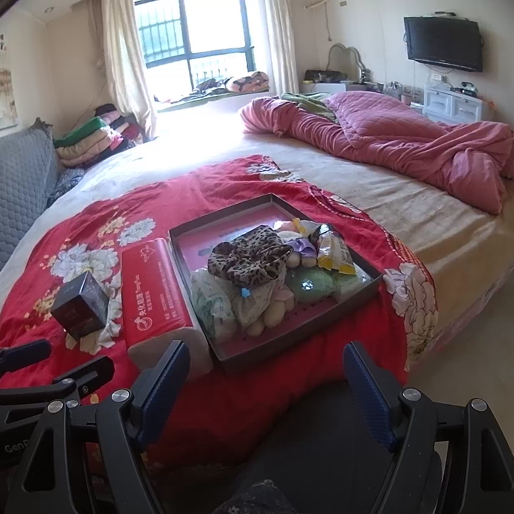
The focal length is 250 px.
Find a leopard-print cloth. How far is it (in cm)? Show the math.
Position in the image: (238, 266)
Edges: (214, 275), (285, 244)
Size in pixels = sqrt((285 - 214)^2 + (275 - 244)^2) = 77 px
Actual size: about 8.5 cm
Distance = focal length * actual size / size in pixels = 250 * 8.5 / 77 = 27.6 cm
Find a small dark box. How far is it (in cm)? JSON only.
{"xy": [81, 303], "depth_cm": 29.7}
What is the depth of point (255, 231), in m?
0.318
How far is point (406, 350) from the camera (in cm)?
28.5
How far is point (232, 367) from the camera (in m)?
0.251
